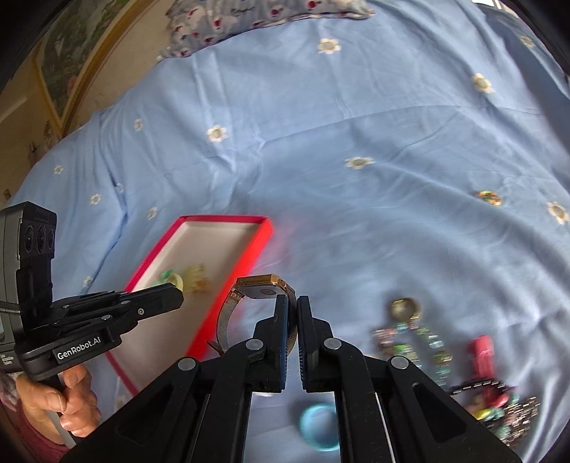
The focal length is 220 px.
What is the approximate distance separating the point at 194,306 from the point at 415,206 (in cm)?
29.6

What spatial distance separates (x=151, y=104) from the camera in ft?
1.44

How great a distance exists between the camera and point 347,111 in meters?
0.35

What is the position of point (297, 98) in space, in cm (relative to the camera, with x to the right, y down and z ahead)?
(1.6, -30.4, 38.3)

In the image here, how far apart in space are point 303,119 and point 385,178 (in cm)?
23.0

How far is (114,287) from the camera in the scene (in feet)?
1.36

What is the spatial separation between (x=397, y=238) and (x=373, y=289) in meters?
0.06

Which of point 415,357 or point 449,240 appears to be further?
point 449,240

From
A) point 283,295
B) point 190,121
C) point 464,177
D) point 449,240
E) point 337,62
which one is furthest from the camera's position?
point 190,121

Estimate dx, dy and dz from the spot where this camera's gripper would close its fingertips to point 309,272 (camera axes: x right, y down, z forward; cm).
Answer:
(2.0, -0.7, 10.1)

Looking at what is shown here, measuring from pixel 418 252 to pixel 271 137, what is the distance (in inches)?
14.63

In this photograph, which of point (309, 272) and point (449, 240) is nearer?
point (449, 240)

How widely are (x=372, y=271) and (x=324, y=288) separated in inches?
1.95

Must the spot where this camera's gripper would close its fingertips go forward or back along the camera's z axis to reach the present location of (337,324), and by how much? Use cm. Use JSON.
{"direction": "forward", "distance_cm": 4.9}

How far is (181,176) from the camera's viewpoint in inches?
20.10

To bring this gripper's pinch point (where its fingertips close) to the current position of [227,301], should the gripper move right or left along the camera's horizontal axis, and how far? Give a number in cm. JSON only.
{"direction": "left", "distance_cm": 4.4}

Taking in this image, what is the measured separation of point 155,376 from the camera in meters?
0.19

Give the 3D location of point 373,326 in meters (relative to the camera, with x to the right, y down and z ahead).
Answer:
(0.070, 0.068, 0.165)

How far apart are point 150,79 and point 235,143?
387mm

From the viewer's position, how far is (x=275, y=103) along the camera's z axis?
399 mm

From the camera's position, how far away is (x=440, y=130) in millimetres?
270

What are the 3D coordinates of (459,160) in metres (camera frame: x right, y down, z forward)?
(0.255, -0.127, 0.237)

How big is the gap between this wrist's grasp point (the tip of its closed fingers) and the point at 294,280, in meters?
0.10

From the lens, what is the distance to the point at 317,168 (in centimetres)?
35.2

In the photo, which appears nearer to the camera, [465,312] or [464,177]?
[465,312]

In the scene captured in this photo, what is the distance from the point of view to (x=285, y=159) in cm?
40.9

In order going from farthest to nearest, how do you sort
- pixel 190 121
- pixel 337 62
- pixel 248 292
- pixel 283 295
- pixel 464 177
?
pixel 190 121, pixel 337 62, pixel 464 177, pixel 248 292, pixel 283 295
